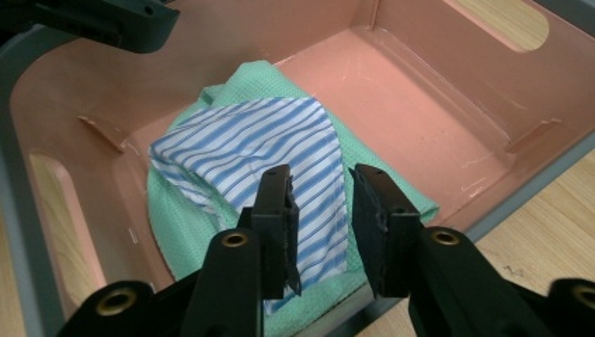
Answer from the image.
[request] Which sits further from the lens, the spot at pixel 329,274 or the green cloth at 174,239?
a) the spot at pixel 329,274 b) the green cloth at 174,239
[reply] b
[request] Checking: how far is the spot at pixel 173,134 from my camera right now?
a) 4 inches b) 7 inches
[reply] b
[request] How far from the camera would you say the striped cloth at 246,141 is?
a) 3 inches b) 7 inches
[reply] b
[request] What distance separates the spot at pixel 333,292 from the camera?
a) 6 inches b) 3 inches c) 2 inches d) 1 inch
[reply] a
